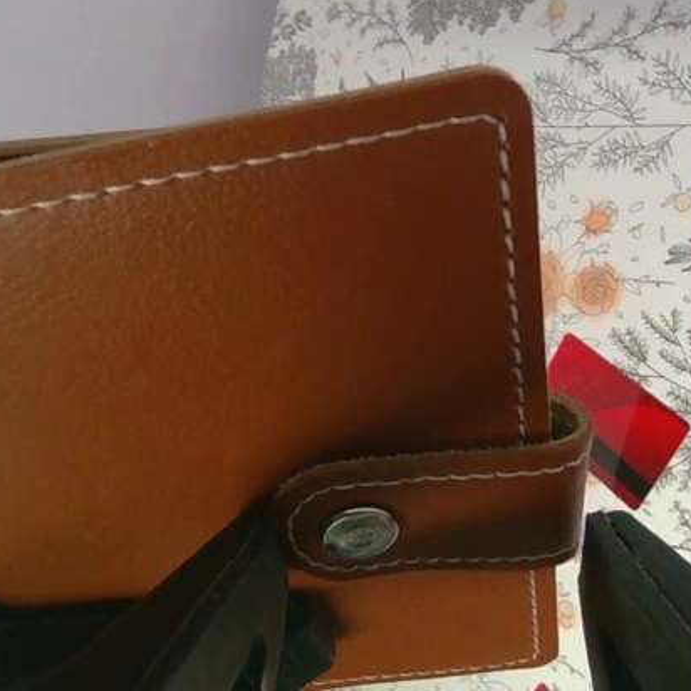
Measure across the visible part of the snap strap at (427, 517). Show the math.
Real size ≈ 3.8 cm
Opposite edges: (289, 558), (588, 471)
Size in the image = √((588 - 289)² + (558 - 471)²) = 311 px
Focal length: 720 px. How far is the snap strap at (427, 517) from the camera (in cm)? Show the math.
Depth = focal length · real size / size in the image = 720 · 3.8 / 311 = 8.8 cm
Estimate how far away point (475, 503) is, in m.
0.086
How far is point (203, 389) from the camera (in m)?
0.077
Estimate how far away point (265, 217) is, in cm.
6.8
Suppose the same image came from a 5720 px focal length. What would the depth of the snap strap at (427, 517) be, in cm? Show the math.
Depth = focal length · real size / size in the image = 5720 · 3.8 / 311 = 69.9 cm
